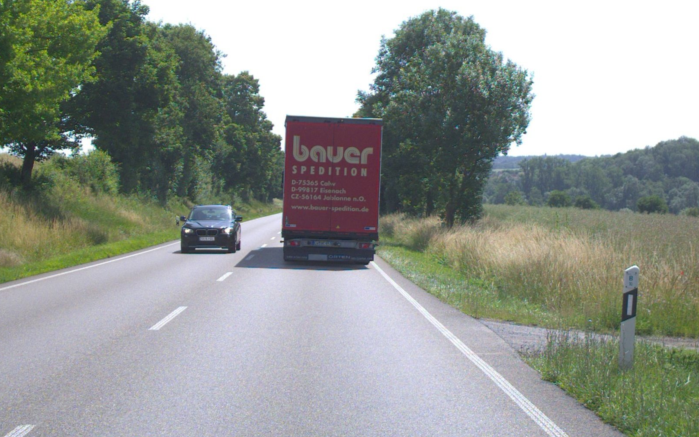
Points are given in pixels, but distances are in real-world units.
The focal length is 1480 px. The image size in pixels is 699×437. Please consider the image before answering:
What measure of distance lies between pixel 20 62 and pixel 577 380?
2072 centimetres

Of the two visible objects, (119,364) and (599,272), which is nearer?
(119,364)

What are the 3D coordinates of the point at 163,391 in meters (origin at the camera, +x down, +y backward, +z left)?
(1.41, -12.11, 1.52)

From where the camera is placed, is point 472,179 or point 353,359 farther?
point 472,179

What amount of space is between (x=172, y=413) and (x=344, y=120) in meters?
27.8

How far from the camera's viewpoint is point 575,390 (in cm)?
1249

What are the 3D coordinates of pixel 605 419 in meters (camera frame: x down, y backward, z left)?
(1.45, -10.80, -1.86)

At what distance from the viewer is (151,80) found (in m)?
55.3

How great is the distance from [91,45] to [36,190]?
21.5 m

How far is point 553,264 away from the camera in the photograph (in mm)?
27723

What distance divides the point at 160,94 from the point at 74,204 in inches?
240

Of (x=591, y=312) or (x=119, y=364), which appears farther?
(x=591, y=312)

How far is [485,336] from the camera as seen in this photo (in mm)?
18105

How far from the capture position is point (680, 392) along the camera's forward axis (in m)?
11.2

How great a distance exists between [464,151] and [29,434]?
166ft

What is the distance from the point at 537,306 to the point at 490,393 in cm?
1179

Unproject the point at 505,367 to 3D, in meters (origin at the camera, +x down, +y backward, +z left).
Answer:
(1.44, -14.42, -1.51)

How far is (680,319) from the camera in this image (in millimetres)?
21501

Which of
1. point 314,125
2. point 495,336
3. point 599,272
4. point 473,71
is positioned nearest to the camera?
point 495,336

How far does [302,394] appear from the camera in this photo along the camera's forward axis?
39.3 feet

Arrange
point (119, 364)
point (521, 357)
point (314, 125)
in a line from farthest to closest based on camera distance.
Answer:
point (314, 125) → point (521, 357) → point (119, 364)

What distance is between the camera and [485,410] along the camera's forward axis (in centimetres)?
1125

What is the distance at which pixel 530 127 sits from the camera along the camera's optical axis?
6030cm
